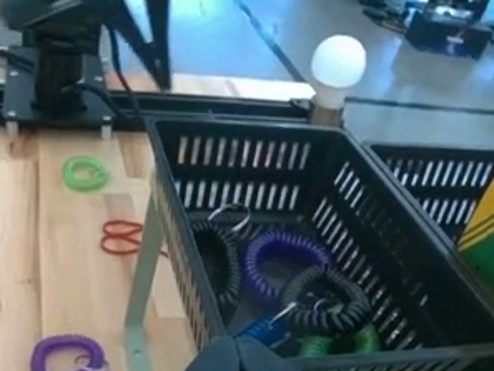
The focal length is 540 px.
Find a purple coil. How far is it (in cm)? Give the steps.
Position in the image: (59, 343)
Endpoints: (30, 362), (105, 362)
Apparent size = 105 − 30 = 75 px
Real size ≈ 5.3 cm
Depth = focal length × real size / apparent size = 540 × 5.3 / 75 = 38.2 cm
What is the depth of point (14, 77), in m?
0.67
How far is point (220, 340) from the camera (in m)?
0.10
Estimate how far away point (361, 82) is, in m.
3.16
